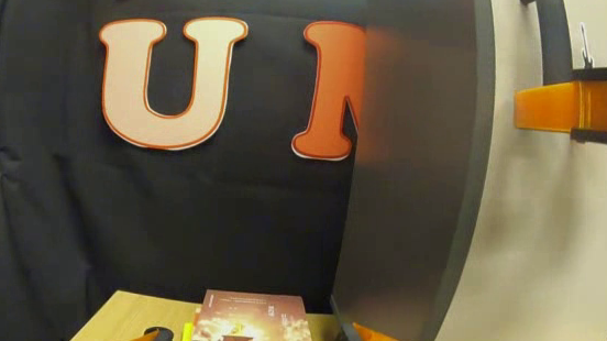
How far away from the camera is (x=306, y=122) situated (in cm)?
70.5

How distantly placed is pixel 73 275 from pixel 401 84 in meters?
0.886

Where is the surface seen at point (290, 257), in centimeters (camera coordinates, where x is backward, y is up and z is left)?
(-74.3, -21.2, 2.5)

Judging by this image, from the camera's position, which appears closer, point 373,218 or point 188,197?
point 373,218

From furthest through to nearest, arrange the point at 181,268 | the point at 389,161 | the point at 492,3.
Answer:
1. the point at 181,268
2. the point at 389,161
3. the point at 492,3

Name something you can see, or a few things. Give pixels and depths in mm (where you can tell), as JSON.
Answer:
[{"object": "handle", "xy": [549, 24]}, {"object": "cabinet door", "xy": [539, 216], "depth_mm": 249}]

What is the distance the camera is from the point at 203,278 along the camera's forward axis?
746mm

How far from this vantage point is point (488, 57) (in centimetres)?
22.7

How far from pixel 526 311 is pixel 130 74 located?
0.798m

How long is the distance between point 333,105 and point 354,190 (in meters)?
0.230

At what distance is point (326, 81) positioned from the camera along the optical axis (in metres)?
0.688

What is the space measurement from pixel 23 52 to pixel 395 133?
78.2cm

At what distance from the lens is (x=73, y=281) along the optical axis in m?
0.738

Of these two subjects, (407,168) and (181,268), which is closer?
(407,168)

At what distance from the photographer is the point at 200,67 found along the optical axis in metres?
0.672

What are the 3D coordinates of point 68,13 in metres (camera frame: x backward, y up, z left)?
(-0.609, 0.419, 0.522)

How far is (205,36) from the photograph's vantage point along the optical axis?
662mm

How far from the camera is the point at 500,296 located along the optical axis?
0.850 ft
